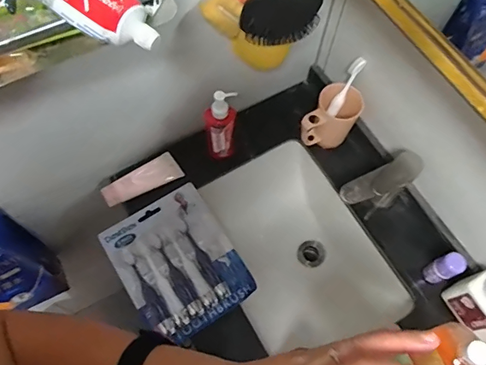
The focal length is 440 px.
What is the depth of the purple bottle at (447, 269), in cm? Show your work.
Edge pixels: (423, 279), (465, 258)
Real span ~ 7.6 cm
Apparent span = sqrt((465 - 423)**2 + (279 - 258)**2) = 47 px
Distance from the camera = focal length * real span / apparent span = 440 * 7.6 / 47 = 71.1 cm
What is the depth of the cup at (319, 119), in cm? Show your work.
Edge pixels: (351, 86), (310, 146)
Real span ~ 13.7 cm
Apparent span = sqrt((351 - 310)**2 + (146 - 86)**2) = 73 px
Distance from the camera = focal length * real span / apparent span = 440 * 13.7 / 73 = 82.6 cm
